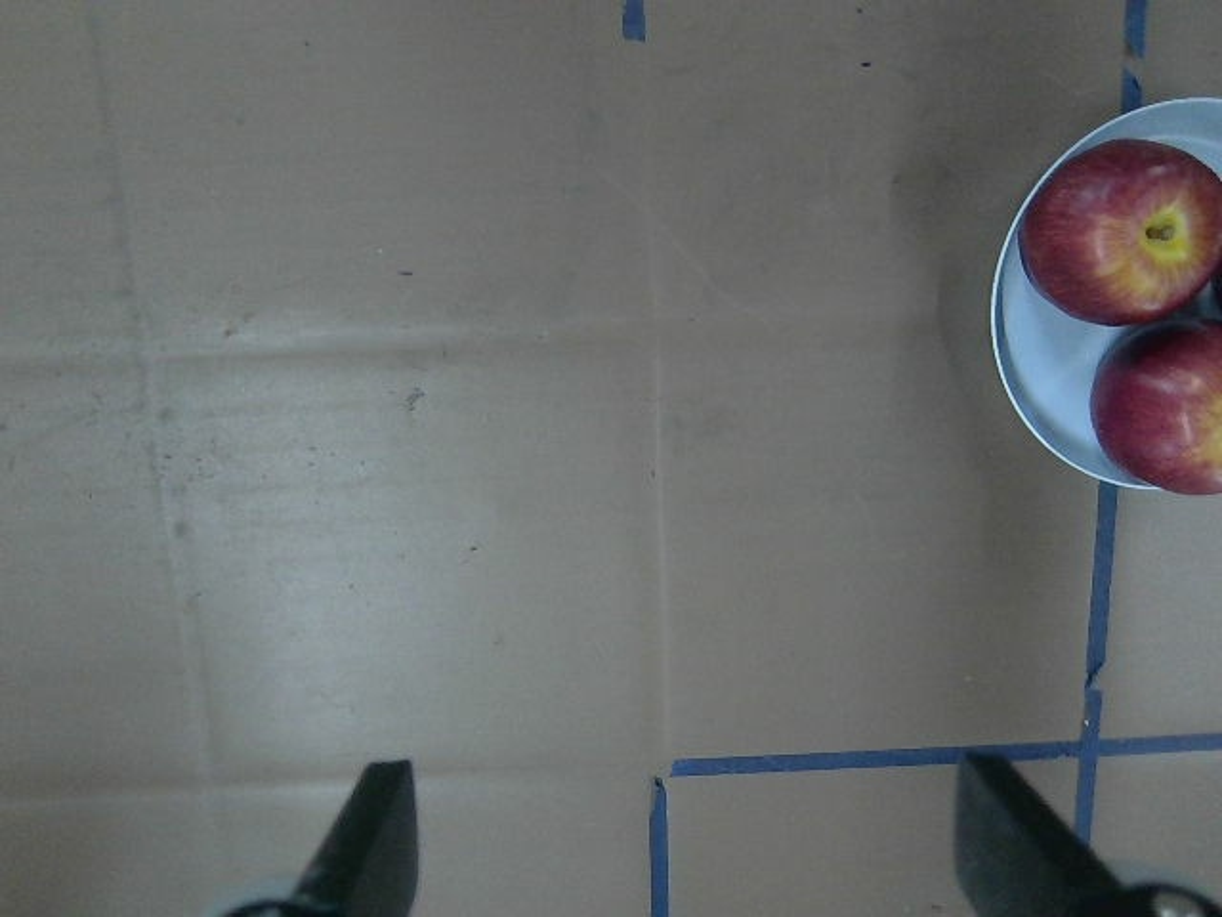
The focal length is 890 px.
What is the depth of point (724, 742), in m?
0.479
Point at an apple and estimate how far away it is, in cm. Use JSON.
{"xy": [1121, 228], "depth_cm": 36.3}
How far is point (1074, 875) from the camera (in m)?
0.110
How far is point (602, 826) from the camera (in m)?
0.487
